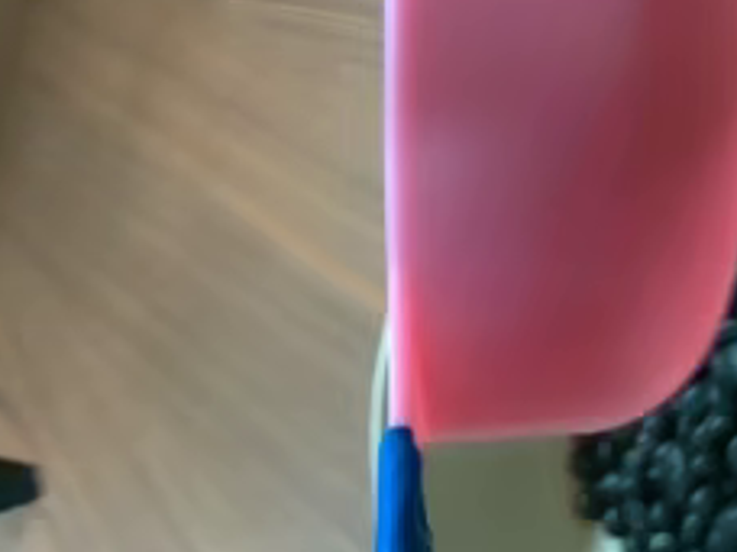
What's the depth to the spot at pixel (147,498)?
57 cm
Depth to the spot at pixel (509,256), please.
11 cm
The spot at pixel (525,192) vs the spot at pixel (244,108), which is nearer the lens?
the spot at pixel (525,192)
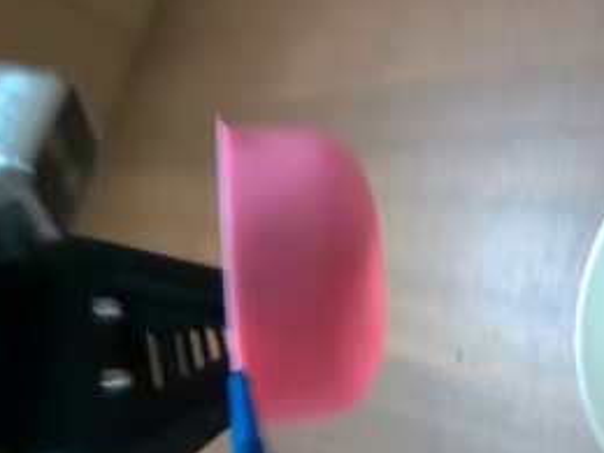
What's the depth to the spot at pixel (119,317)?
21 cm
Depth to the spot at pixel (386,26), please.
57 cm
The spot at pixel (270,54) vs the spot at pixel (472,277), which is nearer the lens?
the spot at pixel (472,277)
